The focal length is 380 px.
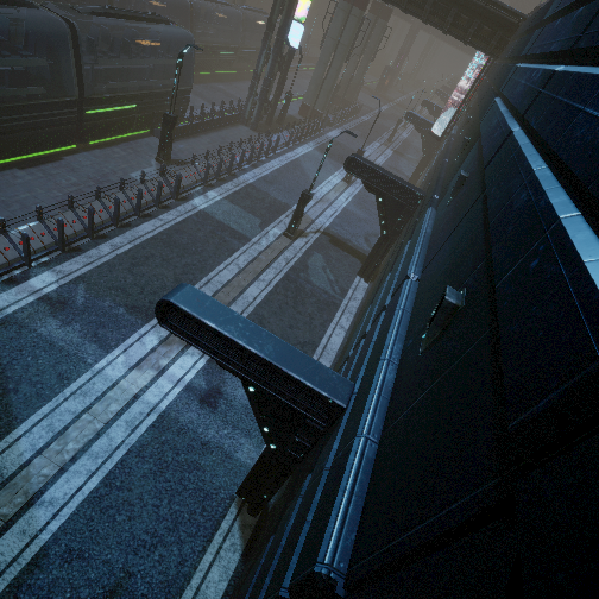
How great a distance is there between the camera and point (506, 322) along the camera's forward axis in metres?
2.56

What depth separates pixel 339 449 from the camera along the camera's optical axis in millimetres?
5037

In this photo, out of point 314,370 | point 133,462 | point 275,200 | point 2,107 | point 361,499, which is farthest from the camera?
point 275,200

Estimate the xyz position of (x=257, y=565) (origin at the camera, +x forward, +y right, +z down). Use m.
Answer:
(5.87, -0.65, 4.11)

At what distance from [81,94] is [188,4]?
60.9 ft

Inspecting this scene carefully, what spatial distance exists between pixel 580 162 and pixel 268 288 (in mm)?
13064

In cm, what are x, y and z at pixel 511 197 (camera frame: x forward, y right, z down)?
(406, 228, -109)

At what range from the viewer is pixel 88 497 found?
8163 millimetres

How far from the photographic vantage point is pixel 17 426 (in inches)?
340

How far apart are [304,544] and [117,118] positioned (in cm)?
2089

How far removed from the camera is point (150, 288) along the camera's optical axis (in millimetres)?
13111

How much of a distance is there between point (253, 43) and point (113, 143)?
28167 mm

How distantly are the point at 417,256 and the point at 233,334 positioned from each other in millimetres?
4846

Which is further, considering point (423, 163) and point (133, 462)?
point (423, 163)

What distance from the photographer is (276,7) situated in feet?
76.6

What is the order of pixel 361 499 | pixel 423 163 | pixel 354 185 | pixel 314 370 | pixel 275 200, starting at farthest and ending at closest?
1. pixel 423 163
2. pixel 354 185
3. pixel 275 200
4. pixel 314 370
5. pixel 361 499

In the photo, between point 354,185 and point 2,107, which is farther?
point 354,185

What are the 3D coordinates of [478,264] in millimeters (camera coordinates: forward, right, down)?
(4609, 2186, -425)

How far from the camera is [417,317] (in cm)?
601

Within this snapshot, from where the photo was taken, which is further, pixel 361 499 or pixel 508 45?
pixel 508 45

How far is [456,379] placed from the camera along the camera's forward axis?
3346 millimetres

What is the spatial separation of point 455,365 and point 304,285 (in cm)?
1310

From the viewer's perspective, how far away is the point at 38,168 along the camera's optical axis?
15.5m
